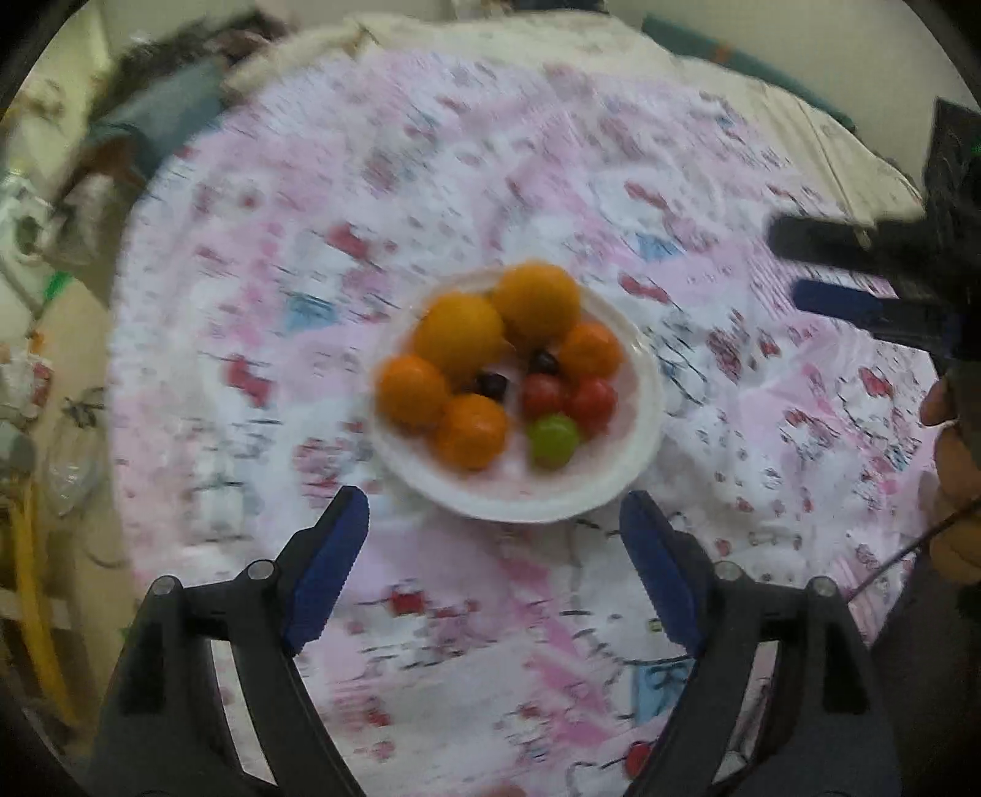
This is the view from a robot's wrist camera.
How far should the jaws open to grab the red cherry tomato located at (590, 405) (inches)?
About 1.2 in.
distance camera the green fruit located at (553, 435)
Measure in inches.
About 8.7 in.
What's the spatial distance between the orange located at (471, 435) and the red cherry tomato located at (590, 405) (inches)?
About 3.0 in.
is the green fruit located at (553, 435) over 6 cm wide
Nope.
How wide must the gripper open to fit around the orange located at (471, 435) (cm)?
About 3.8 cm.
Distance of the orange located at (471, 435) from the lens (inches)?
About 8.2 in.
